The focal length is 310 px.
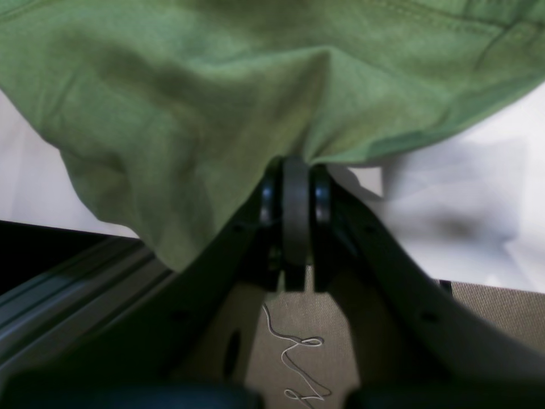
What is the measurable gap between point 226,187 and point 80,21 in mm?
79

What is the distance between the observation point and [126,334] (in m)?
0.055

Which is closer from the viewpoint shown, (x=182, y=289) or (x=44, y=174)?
(x=182, y=289)

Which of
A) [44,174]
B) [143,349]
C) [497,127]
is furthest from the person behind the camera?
[44,174]

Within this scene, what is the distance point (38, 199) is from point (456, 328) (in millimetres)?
209

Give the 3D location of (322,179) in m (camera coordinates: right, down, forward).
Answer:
(0.015, -0.008, 0.094)

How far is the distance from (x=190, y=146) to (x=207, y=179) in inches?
0.55

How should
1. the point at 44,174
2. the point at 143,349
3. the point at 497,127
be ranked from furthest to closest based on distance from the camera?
the point at 44,174
the point at 497,127
the point at 143,349

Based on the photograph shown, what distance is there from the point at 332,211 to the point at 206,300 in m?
0.043

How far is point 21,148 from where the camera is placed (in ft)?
0.562

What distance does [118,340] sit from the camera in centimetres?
5.4

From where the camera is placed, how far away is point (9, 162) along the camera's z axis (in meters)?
0.180

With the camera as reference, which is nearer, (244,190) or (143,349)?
(143,349)

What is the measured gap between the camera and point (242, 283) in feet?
0.241

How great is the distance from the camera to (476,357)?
0.046 metres

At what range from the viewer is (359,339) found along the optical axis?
0.079 m

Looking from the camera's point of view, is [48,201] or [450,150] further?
[48,201]

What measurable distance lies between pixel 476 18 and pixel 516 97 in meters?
0.023

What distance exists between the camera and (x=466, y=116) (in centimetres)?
8.1

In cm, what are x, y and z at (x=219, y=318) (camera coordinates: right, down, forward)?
(-1.0, 2.2, 6.2)

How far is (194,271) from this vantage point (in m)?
0.070

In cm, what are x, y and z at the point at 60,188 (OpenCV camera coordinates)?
(-10.9, -0.8, 17.2)
